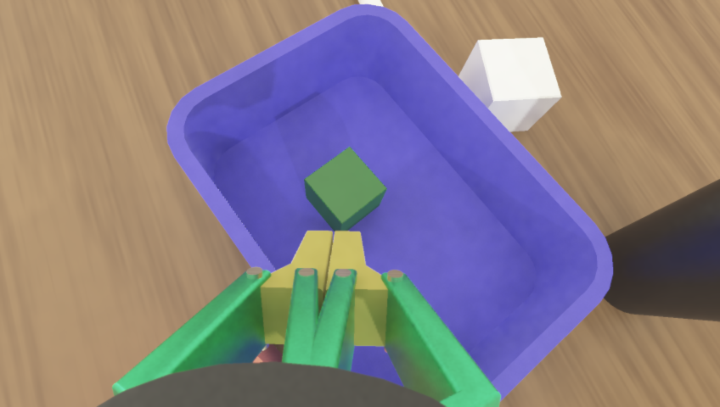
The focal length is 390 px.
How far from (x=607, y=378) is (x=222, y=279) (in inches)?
9.45

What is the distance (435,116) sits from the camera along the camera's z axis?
0.817 ft

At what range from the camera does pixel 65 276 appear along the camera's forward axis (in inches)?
8.94

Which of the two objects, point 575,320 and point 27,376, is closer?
point 575,320

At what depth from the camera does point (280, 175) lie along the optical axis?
25.5 cm

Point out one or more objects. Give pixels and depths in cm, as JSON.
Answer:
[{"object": "cup", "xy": [670, 260], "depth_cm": 19.1}, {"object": "bin", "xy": [432, 167], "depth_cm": 26.7}, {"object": "block", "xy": [512, 80], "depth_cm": 24.4}, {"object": "cube", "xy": [344, 191], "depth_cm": 22.0}]

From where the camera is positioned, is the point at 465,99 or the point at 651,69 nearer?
the point at 465,99

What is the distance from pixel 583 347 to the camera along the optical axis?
0.795 feet

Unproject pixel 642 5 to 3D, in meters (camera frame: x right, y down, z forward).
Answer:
(0.241, -0.169, 0.336)

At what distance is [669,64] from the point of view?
12.54 inches

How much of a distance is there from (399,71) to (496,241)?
12.6 cm

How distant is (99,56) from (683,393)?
0.437 metres

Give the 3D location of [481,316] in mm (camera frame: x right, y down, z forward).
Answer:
(74, 69, 239)

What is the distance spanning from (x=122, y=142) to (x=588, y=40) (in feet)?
1.173

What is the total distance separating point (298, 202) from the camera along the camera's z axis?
0.251 meters

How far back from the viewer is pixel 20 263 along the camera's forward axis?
0.745 ft

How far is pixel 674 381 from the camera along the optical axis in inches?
9.49

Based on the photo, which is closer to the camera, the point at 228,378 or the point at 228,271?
the point at 228,378
